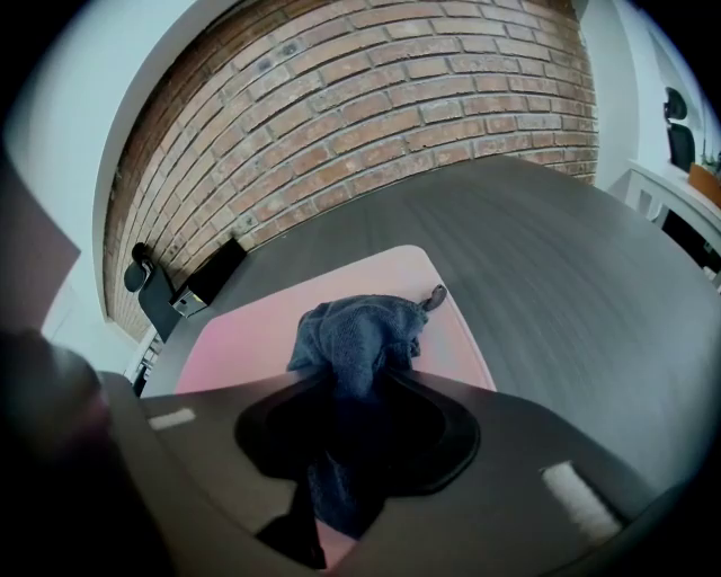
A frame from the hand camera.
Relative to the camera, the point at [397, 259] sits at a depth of 7.5 inches.
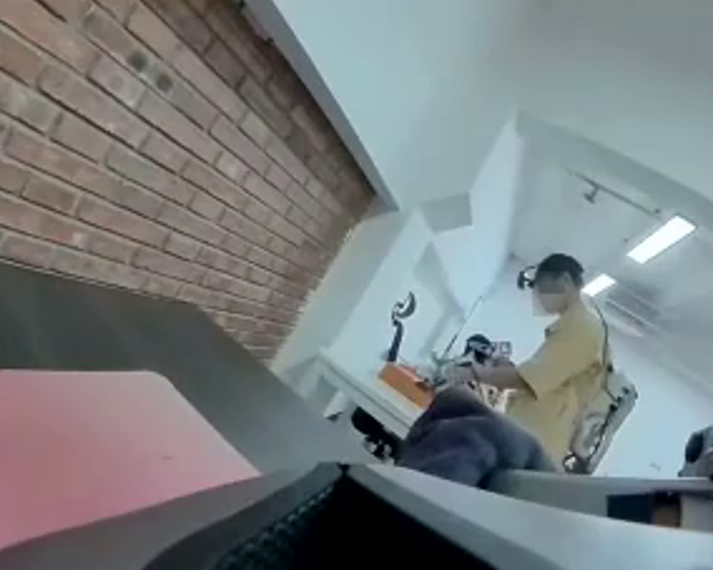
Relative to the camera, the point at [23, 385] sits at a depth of 13.5 inches.
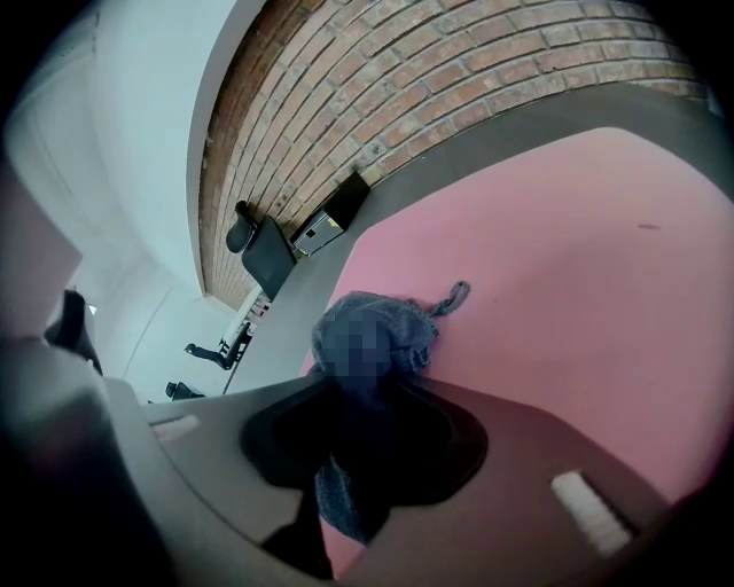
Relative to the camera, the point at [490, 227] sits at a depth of 5.0 inches.
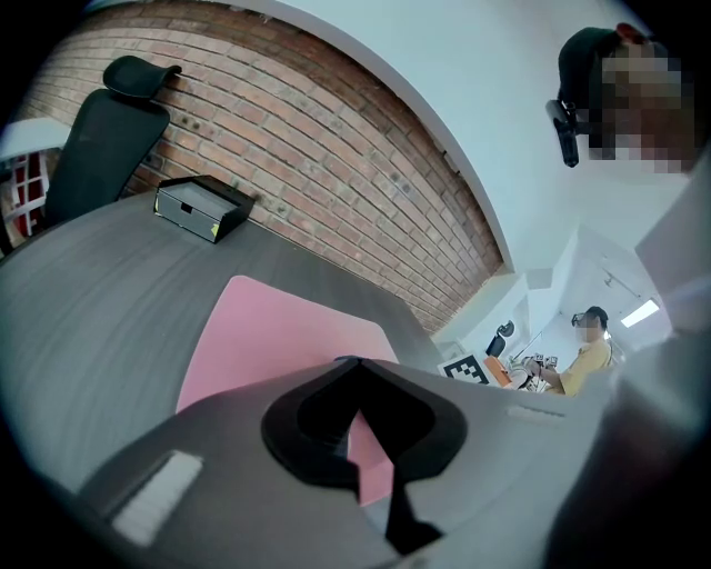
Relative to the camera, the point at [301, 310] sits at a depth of 14.4 inches.
